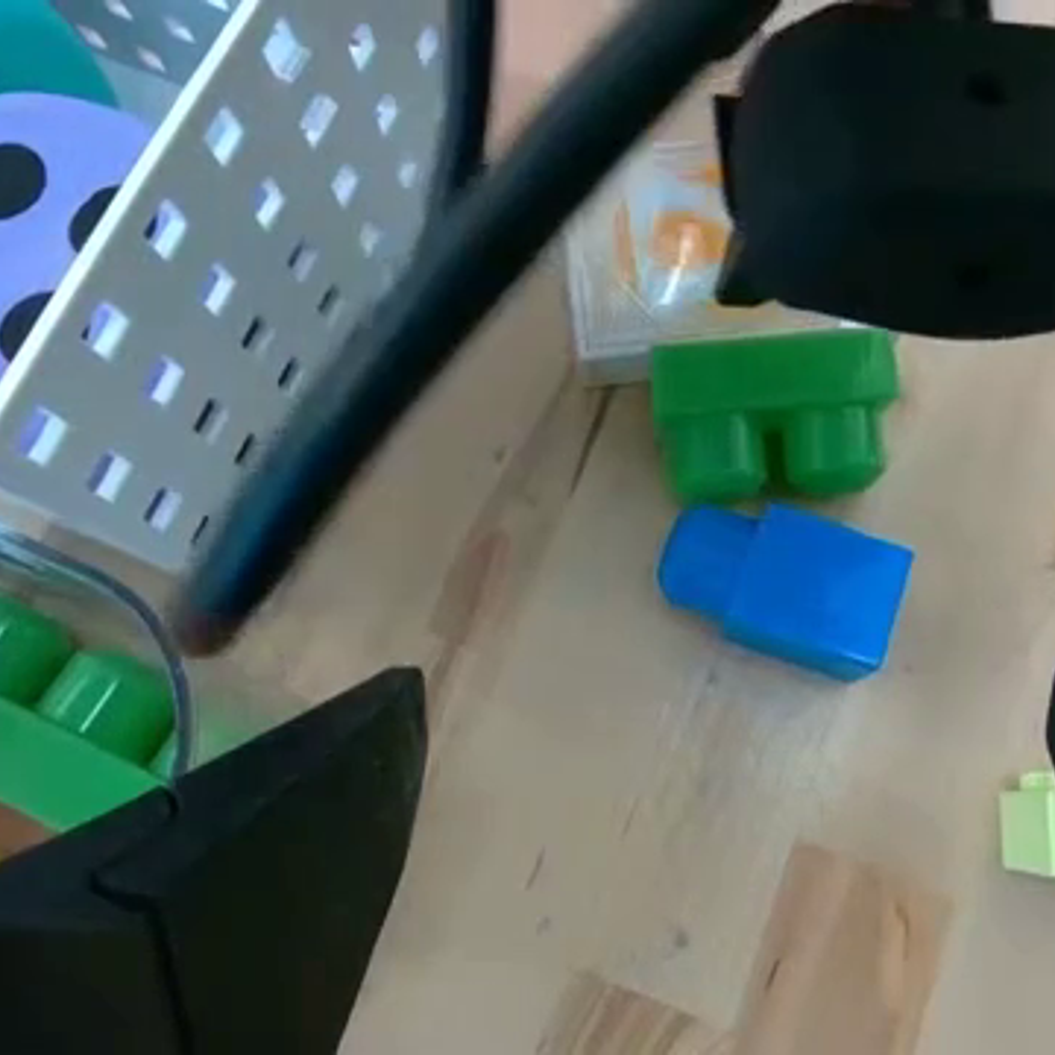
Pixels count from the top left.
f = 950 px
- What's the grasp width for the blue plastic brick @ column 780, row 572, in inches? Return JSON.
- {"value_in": 1.4}
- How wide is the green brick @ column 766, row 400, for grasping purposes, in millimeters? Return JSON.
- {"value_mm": 58}
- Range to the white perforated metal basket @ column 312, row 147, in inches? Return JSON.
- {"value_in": 7.4}
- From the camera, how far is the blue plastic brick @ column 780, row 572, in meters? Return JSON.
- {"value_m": 0.229}
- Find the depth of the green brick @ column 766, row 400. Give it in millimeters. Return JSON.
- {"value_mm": 248}
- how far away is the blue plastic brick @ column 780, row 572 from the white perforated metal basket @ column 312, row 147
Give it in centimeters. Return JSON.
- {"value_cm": 13.7}
